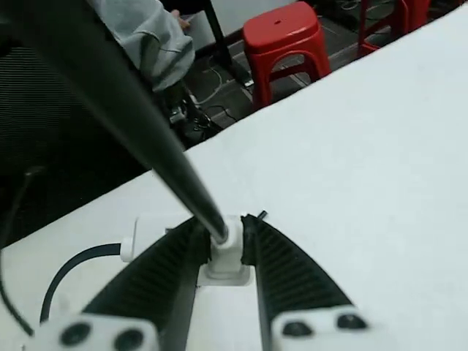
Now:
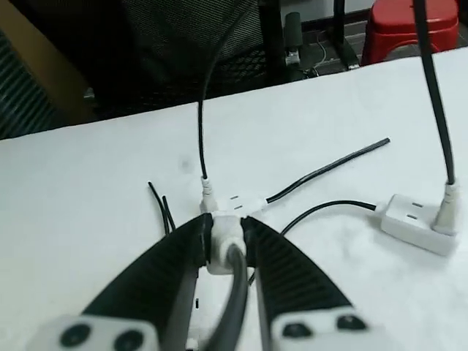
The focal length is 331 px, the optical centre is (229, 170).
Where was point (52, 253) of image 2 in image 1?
out of view
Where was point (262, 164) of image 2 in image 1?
hidden
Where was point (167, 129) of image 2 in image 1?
[44, 260]
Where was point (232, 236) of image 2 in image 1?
moved
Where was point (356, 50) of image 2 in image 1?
[245, 66]
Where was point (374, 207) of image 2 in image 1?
hidden
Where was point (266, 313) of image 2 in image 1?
on the gripper
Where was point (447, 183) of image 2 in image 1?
hidden
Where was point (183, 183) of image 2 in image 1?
hidden
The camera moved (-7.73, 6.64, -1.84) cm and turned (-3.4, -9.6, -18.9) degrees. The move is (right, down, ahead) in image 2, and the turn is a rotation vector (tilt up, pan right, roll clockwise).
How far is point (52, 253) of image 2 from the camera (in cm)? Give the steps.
Same point in image 1: out of view, so can't triangulate
Estimated depth ≈ 31.8 cm
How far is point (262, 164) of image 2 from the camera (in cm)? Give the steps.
Same point in image 1: hidden, so can't triangulate
Estimated depth ≈ 33.0 cm
